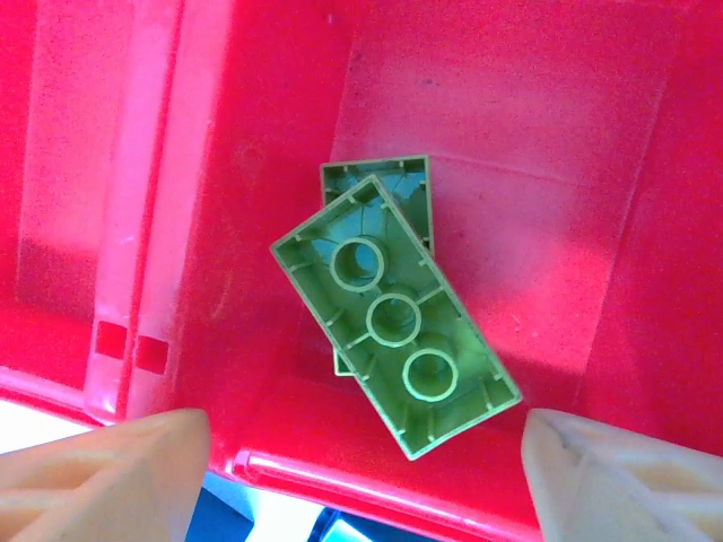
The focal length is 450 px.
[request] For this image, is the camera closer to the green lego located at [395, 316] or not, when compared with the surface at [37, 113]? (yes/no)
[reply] yes
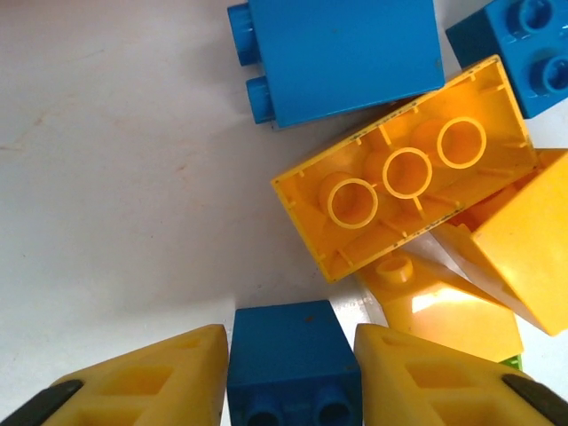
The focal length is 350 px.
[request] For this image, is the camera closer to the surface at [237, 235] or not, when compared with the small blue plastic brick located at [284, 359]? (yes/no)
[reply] no
